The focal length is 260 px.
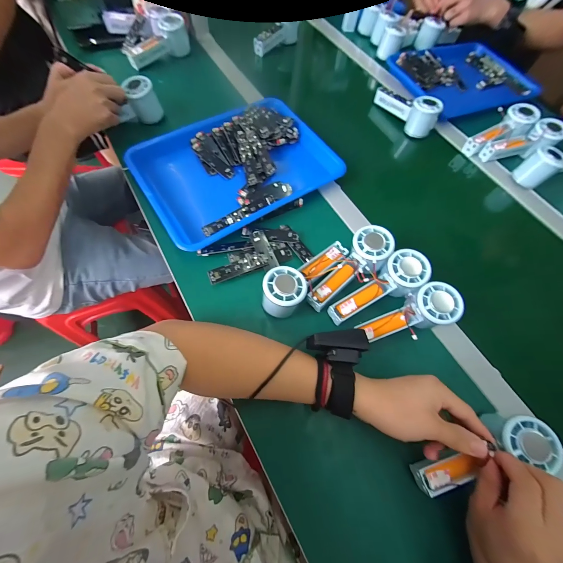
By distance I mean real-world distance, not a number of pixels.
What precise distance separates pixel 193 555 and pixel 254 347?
0.232 meters

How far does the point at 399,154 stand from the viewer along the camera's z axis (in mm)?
615

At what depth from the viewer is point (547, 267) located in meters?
0.624

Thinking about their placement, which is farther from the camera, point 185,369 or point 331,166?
point 331,166

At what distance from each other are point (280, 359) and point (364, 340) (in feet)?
0.342

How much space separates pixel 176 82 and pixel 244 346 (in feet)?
2.129

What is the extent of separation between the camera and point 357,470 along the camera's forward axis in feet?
1.044

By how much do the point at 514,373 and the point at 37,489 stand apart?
118.8 centimetres

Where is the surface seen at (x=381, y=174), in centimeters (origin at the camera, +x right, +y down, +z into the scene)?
(38.5, -41.1, 98.9)

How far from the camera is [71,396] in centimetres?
18.1

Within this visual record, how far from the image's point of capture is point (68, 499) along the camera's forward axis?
15.1 cm

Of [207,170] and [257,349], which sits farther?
[207,170]

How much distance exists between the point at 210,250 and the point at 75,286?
0.387 meters

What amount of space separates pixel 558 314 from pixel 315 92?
101.4 centimetres

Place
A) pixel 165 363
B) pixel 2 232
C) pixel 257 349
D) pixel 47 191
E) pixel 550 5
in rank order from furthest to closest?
pixel 550 5
pixel 47 191
pixel 2 232
pixel 257 349
pixel 165 363

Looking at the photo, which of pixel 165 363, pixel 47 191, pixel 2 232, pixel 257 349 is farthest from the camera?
pixel 47 191

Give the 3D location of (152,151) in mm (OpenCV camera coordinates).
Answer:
(-235, -236, 468)

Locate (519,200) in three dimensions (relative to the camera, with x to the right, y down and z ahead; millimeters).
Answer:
(483, -164, 521)

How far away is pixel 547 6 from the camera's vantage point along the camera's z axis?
65.0 centimetres

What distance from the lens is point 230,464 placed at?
1.469 feet

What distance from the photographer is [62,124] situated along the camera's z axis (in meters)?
0.416

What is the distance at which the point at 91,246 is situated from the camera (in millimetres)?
578

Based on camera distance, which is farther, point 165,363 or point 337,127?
point 337,127
